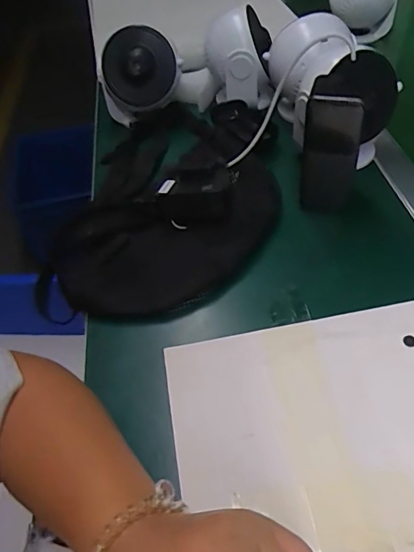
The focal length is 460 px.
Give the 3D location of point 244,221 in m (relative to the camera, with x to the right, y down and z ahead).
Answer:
(0.040, -0.059, 0.495)

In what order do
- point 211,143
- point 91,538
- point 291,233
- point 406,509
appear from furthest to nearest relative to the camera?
1. point 211,143
2. point 291,233
3. point 406,509
4. point 91,538

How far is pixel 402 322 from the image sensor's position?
40.0 centimetres

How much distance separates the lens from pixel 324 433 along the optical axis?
343 millimetres

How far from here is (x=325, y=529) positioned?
29.7 cm

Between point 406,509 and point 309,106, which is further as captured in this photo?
point 309,106

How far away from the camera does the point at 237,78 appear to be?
0.63 metres

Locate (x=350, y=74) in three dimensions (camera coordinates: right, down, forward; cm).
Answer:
(14.3, -20.1, 46.1)

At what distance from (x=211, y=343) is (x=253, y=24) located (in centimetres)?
44.6

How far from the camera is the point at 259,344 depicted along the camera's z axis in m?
0.40

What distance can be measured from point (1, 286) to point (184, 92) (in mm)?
416

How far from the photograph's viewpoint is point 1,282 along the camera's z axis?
432mm

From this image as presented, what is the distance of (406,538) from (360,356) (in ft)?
0.44

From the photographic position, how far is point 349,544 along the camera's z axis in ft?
0.95

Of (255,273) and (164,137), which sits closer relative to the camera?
(255,273)

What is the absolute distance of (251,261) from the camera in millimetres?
473

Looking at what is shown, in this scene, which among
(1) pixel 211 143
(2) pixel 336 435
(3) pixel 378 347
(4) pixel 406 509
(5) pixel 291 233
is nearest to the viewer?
(4) pixel 406 509

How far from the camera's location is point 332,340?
1.283 ft

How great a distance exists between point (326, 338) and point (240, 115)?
38.0cm

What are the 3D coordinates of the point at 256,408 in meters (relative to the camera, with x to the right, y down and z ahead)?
(0.039, 0.103, 0.358)

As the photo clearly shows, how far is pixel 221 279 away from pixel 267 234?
7.4cm

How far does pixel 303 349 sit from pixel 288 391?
0.135 feet

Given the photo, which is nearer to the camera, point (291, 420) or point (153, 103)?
point (291, 420)
